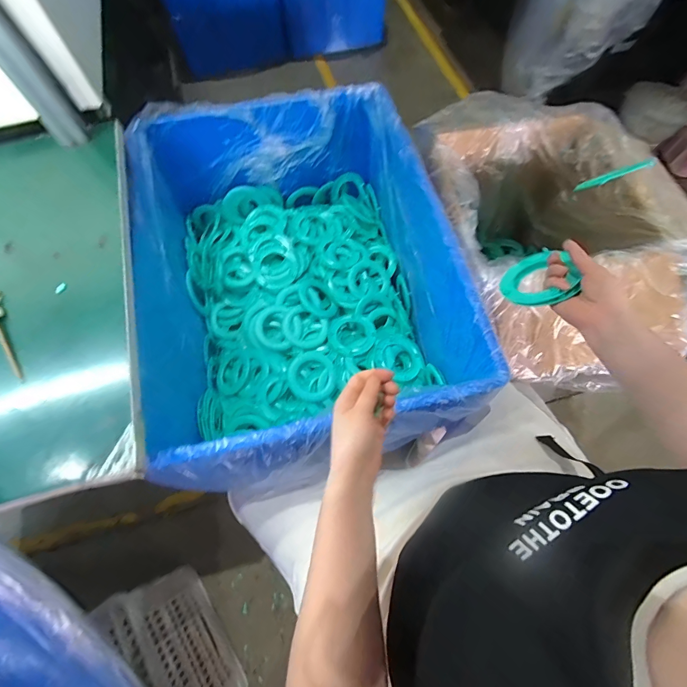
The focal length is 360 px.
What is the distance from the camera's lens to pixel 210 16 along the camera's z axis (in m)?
1.764

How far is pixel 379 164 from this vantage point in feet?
2.750

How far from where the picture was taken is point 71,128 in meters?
0.584

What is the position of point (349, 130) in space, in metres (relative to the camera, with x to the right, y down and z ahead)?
(0.012, -0.493, 0.827)

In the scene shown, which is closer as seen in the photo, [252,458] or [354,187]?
[252,458]

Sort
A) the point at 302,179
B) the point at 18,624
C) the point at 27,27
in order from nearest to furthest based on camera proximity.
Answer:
the point at 18,624 < the point at 27,27 < the point at 302,179

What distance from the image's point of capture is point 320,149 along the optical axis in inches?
32.86

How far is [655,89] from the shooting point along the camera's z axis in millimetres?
1545

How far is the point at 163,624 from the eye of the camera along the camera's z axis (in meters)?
0.767

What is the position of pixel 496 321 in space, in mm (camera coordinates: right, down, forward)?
(264, -39, 613)

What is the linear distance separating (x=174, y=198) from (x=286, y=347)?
1.448 feet

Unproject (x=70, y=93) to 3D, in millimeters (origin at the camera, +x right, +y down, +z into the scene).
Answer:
(-438, -400, 572)

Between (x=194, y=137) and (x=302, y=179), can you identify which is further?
(x=302, y=179)

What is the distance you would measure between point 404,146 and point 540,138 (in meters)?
0.349

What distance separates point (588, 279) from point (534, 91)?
150.6 cm

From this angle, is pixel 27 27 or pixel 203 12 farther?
pixel 203 12

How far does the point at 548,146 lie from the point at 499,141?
0.117m

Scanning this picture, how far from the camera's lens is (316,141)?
32.25 inches

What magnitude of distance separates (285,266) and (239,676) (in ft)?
3.287

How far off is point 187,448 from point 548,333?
0.595m

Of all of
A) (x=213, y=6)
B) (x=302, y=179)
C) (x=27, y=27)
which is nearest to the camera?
(x=27, y=27)

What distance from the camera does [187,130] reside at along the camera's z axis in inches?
29.65

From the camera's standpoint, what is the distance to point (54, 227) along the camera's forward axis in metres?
0.729
